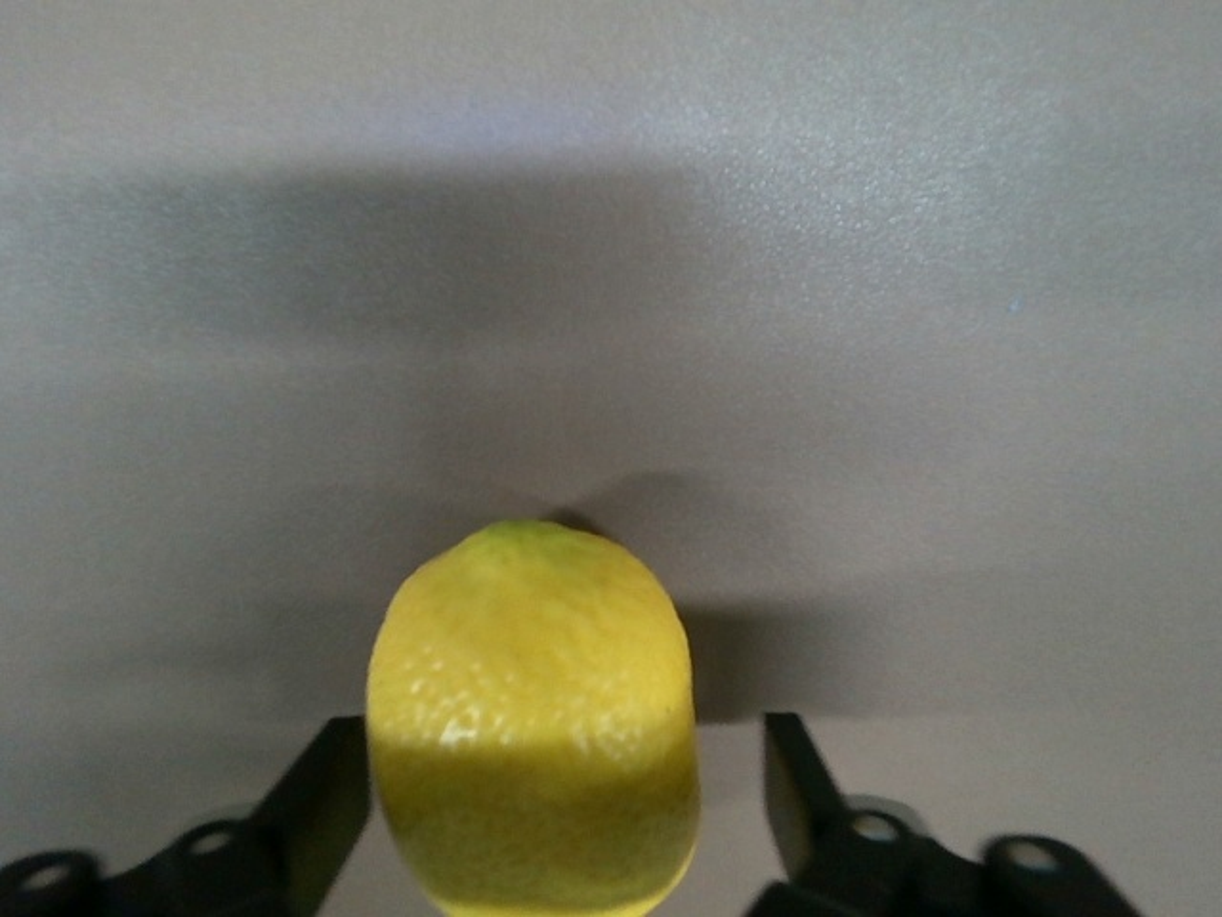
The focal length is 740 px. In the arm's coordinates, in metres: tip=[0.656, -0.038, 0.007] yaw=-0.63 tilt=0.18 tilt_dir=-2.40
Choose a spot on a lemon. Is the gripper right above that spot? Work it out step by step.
Lemon: pixel (533, 719)
Going straight down, the gripper lands at: (567, 730)
Error right in the picture ≈ -0.002 m
Error up in the picture ≈ 0.030 m
Picture right, in the arm's axes = (cos(yaw), sin(yaw)) = (cos(-0.63), sin(-0.63)) = (0.808, -0.589)
Picture up, in the arm's axes = (-sin(yaw), cos(yaw)) = (0.589, 0.808)
Move = error right × picture right + error up × picture up = -0.002 × (0.808, -0.589) + 0.030 × (0.589, 0.808) = (0.016, 0.025) m
New position = tip + move = (0.656, -0.038) + (0.016, 0.025) = (0.672, -0.013) m
Distance to move = √(0.016² + 0.025²) = 0.030 m
Lined up (within 0.02 m)? 0.030 ≥ 0.02, so no
